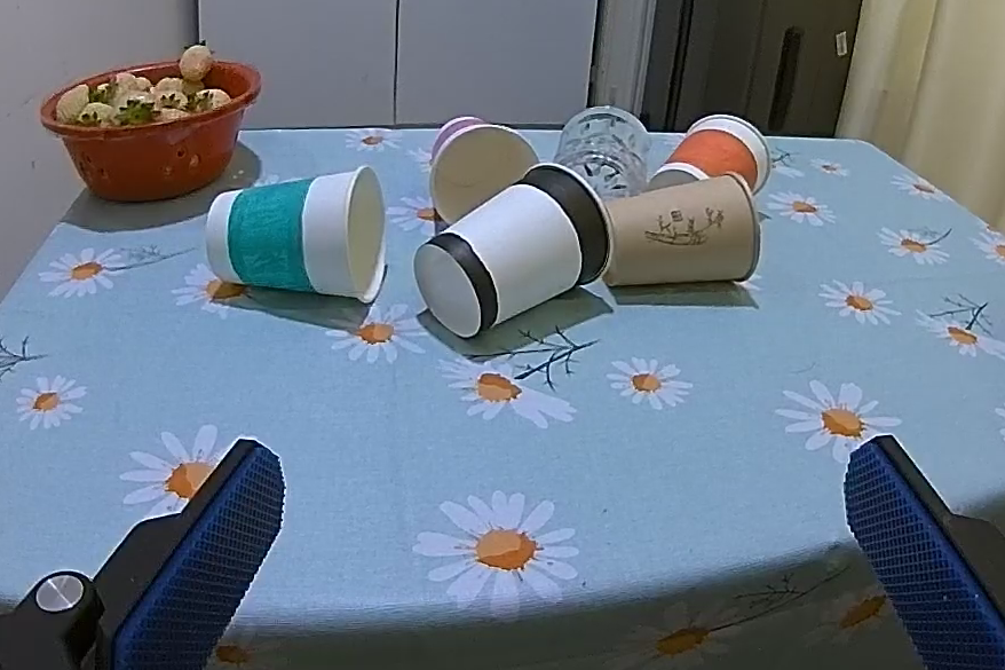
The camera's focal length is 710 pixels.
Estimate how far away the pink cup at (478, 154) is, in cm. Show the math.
True size ≈ 6.8 cm
Edges: (428, 188), (515, 130)
Size in the image = √((515 − 428)² + (188 − 130)²) = 105 px
Distance = focal length × true size ÷ size in the image = 710 × 6.8 ÷ 105 = 46.0 cm
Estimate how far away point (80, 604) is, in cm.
6.0
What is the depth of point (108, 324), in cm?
33.7
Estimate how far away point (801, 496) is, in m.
0.29
